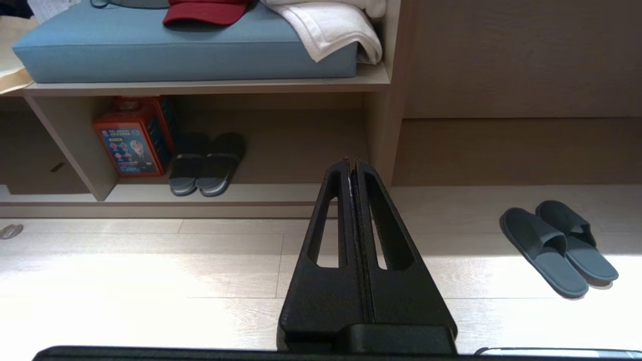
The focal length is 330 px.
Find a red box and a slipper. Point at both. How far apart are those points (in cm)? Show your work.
Red box: at (128, 128), depth: about 89.6 cm
Slipper: at (538, 239), depth: about 83.7 cm
Gap across the image: about 113.7 cm
Depth gap = 89.6 - 83.7 = 5.9 cm
Straight-line distance = sqrt(gap across the image^2 + depth gap^2) = sqrt(113.7^2 + 5.9^2) = 113.9 cm
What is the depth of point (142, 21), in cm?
71.0
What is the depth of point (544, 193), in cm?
102.0
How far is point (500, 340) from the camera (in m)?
0.707
